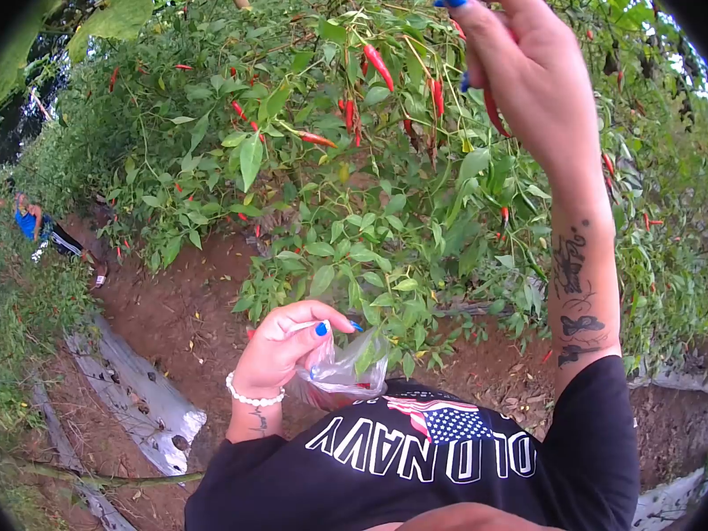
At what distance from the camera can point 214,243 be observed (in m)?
1.75

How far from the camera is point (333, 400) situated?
33.3 cm

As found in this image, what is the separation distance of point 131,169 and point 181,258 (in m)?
1.70

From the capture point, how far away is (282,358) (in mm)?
220

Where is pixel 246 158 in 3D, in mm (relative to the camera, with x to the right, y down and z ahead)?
(-94, -96, 215)

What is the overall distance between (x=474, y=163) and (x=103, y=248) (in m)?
3.78

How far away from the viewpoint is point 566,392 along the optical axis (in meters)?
0.18

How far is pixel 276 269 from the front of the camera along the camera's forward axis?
19.43 inches

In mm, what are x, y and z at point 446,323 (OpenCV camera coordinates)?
(273, 167, 752)

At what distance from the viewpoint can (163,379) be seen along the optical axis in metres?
1.29

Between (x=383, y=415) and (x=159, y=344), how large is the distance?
1920 mm

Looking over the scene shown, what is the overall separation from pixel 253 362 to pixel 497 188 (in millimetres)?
326

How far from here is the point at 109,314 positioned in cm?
158.1

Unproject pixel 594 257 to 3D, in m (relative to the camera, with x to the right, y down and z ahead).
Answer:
(0.151, -0.008, 0.121)

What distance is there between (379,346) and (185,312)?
6.027 feet

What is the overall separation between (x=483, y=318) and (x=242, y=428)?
134.6 cm

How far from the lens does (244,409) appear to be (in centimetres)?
26.5

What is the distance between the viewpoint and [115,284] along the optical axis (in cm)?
195.2
